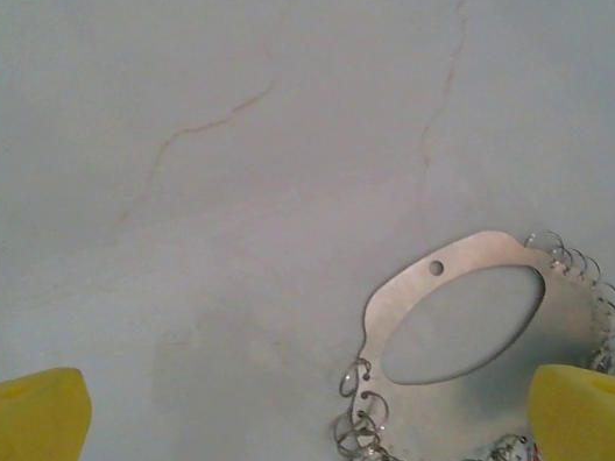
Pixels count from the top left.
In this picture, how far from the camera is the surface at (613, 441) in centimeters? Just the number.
7.2
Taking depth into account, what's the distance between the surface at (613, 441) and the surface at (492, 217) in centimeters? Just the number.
22.9
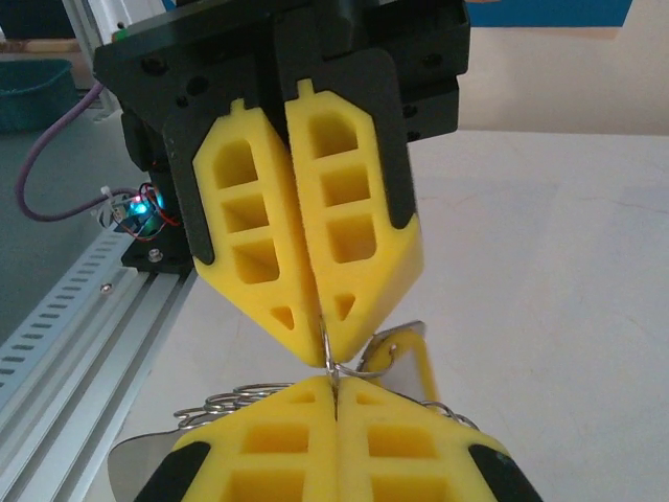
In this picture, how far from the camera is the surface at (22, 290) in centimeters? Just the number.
37.2
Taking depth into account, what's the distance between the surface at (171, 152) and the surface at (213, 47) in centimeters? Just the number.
2.7
